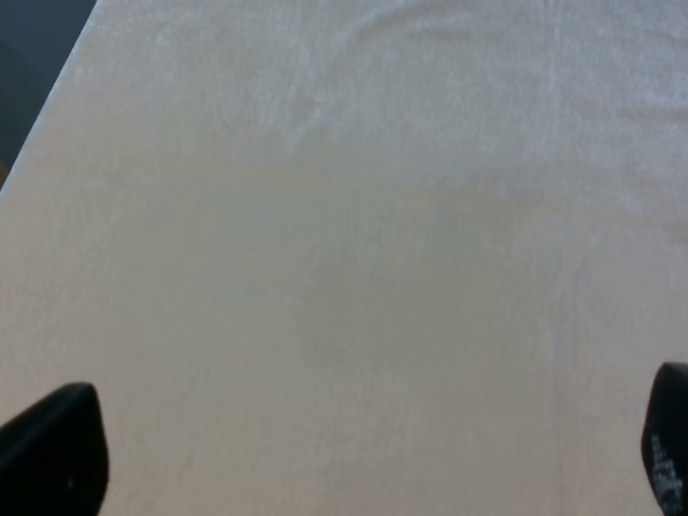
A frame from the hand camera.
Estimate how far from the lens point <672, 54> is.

491 mm

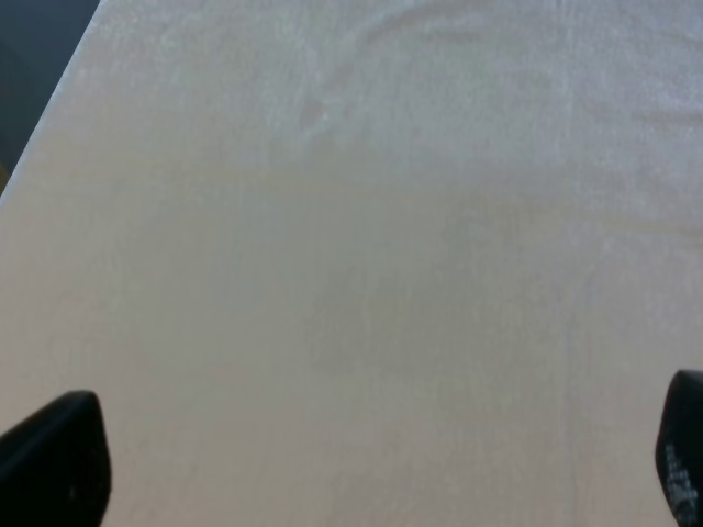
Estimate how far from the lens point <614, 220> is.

408 mm

